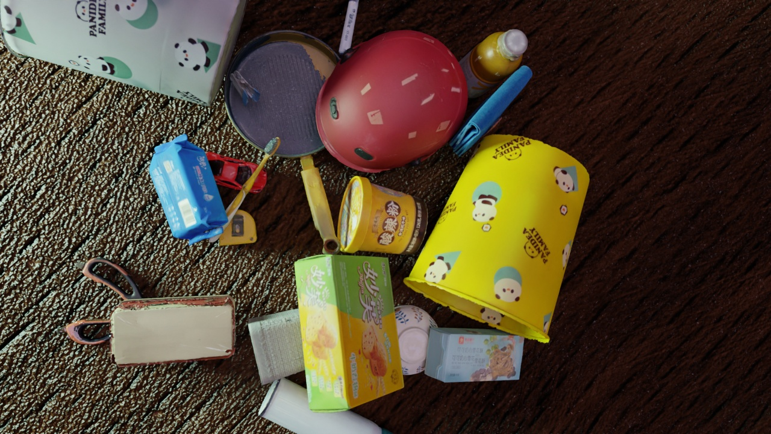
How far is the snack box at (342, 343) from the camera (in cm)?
81.0
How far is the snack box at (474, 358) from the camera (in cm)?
88.8
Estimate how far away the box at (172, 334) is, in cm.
80.2
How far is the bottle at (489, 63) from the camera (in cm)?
85.7
